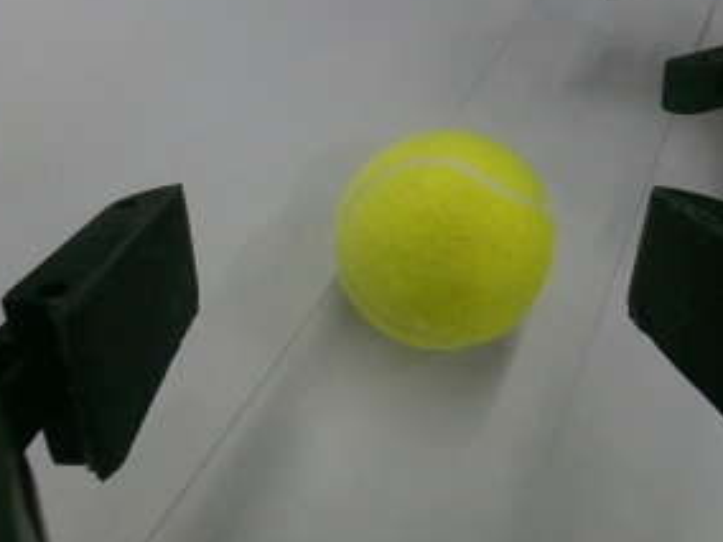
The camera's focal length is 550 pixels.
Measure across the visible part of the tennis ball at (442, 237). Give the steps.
Physical span ~ 6.2 cm
Opposite edges: (442, 131), (442, 347)
Span in pixels = 347 - 131 = 216 px
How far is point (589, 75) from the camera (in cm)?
29.0
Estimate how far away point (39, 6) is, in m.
0.225
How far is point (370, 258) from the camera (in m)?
0.151
